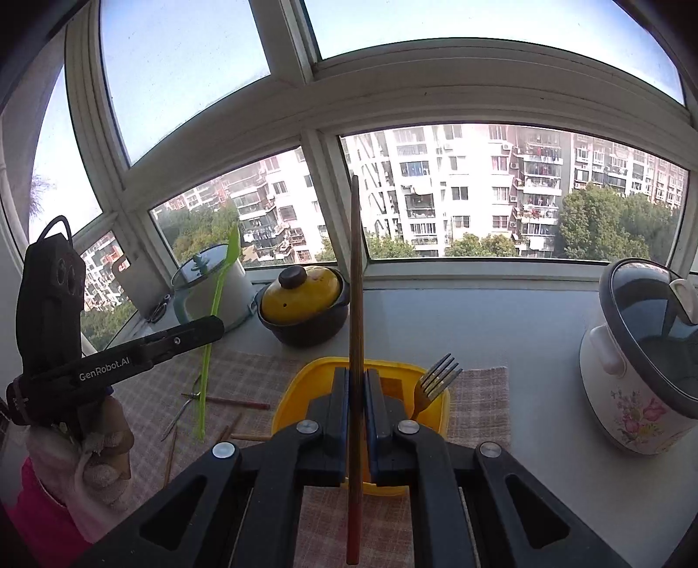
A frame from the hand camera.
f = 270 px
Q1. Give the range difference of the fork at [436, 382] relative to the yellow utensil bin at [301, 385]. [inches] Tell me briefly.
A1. Looks like -1.8 inches.

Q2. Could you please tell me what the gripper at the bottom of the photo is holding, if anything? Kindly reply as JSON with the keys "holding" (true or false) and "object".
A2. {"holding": true, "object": "long thin brown stick, like a chopstick"}

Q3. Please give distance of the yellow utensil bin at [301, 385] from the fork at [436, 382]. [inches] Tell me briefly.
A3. Approximately 5.0 inches.

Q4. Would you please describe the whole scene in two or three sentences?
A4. Several pots and a yellow plastic container stand on a pale surface partly covered by a checked cloth, beside large windows that look out on apartment buildings and trees. A black gripper reaches in from the bottom, while a gloved hand on the left holds another black device marked "GenRobot.AI" near a bright green utensil. A fork rests in the yellow container, and a few thin utensils lie on the cloth.

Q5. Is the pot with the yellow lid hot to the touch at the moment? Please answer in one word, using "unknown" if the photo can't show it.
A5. Unknown

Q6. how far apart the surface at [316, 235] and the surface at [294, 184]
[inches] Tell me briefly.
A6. Looks like 5.0 inches.

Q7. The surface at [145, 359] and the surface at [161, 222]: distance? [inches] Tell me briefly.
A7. About 33.0 inches.

